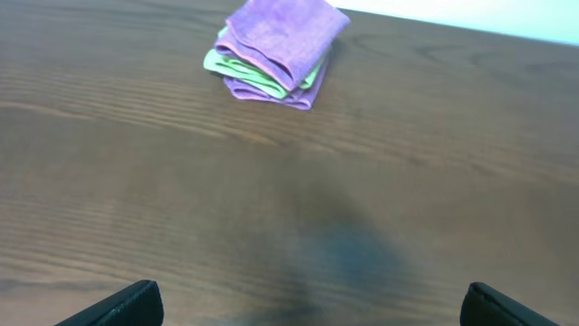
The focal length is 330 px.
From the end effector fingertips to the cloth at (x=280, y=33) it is 354 mm.
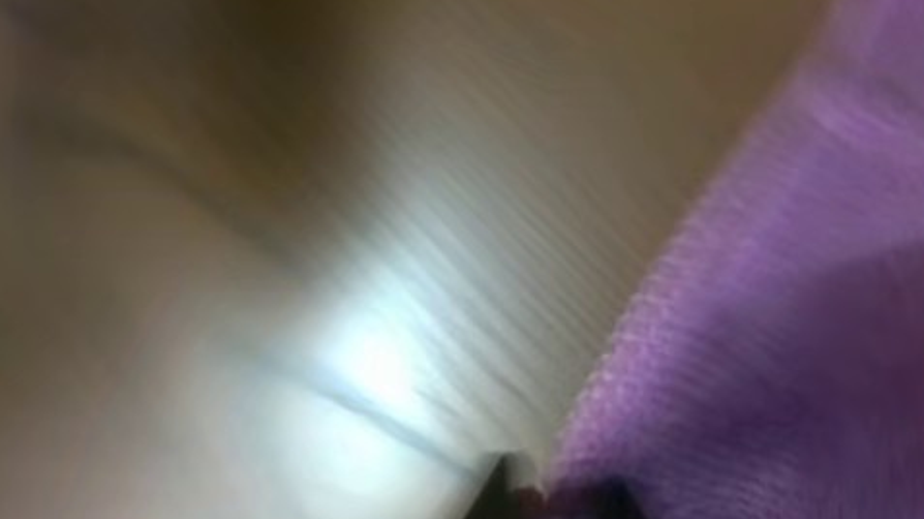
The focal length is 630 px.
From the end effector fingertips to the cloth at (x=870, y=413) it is 105 mm.
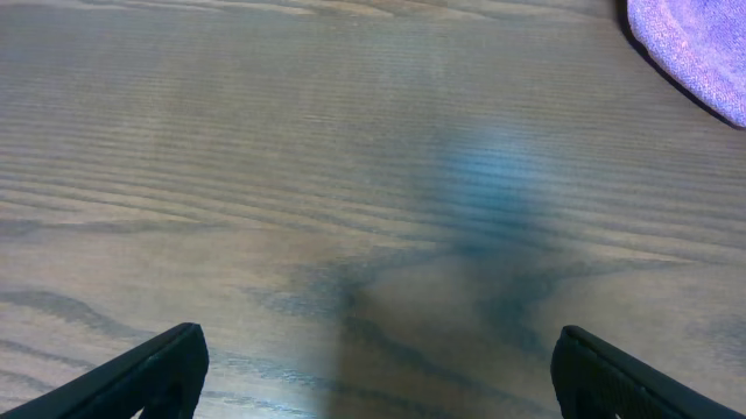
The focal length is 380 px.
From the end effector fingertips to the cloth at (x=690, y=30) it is 301 mm.
